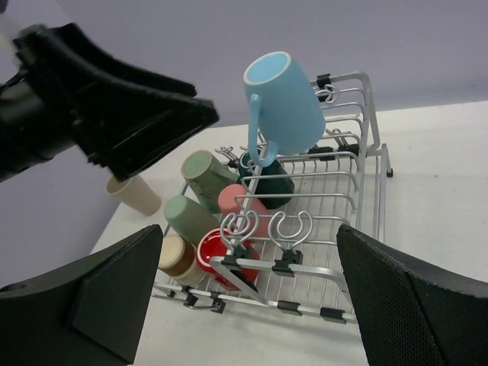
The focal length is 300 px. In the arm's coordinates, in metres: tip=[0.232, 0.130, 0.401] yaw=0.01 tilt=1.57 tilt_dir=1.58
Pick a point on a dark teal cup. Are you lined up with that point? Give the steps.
Dark teal cup: at (273, 186)
Going straight down, the gripper lands at: (363, 360)
Error right in the image: about -0.081 m
Error up in the image: about 0.270 m
Image right, in the arm's axes = (cos(yaw), sin(yaw)) = (cos(0.01), sin(0.01)) = (1.000, 0.010)
Image up, in the arm's axes = (-sin(yaw), cos(yaw)) = (-0.010, 1.000)
Move = error right * image right + error up * image up = -0.081 * (1.000, 0.010) + 0.270 * (-0.010, 1.000) = (-0.084, 0.269) m
Goal = tip + move = (0.232, 0.130) + (-0.084, 0.269) = (0.148, 0.399) m
Length of the move = sqrt((-0.084)^2 + 0.269^2) = 0.282 m
Lined up (within 0.02 m)? 0.282 >= 0.02, so no
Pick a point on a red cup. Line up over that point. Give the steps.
Red cup: at (210, 245)
Going straight down, the gripper lands at: (363, 360)
Error right in the image: about -0.187 m
Error up in the image: about 0.161 m
Image right, in the arm's axes = (cos(yaw), sin(yaw)) = (cos(0.01), sin(0.01)) = (1.000, 0.010)
Image up, in the arm's axes = (-sin(yaw), cos(yaw)) = (-0.010, 1.000)
Move = error right * image right + error up * image up = -0.187 * (1.000, 0.010) + 0.161 * (-0.010, 1.000) = (-0.189, 0.159) m
Goal = tip + move = (0.232, 0.130) + (-0.189, 0.159) = (0.043, 0.289) m
Length of the move = sqrt((-0.189)^2 + 0.159^2) = 0.247 m
Lined up to begin with (within 0.02 m)? 0.247 >= 0.02, so no
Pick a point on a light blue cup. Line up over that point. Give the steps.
Light blue cup: at (287, 114)
Going straight down, the gripper lands at: (363, 360)
Error right in the image: about 0.007 m (as if seen from straight overhead; perspective puts the point's pixel left of the landing spot)
Error up in the image: about 0.193 m
Image right, in the arm's axes = (cos(yaw), sin(yaw)) = (cos(0.01), sin(0.01)) = (1.000, 0.010)
Image up, in the arm's axes = (-sin(yaw), cos(yaw)) = (-0.010, 1.000)
Move = error right * image right + error up * image up = 0.007 * (1.000, 0.010) + 0.193 * (-0.010, 1.000) = (0.005, 0.193) m
Goal = tip + move = (0.232, 0.130) + (0.005, 0.193) = (0.237, 0.323) m
Length of the move = sqrt(0.005^2 + 0.193^2) = 0.193 m
Lined up to begin with (within 0.02 m)? 0.193 >= 0.02, so no
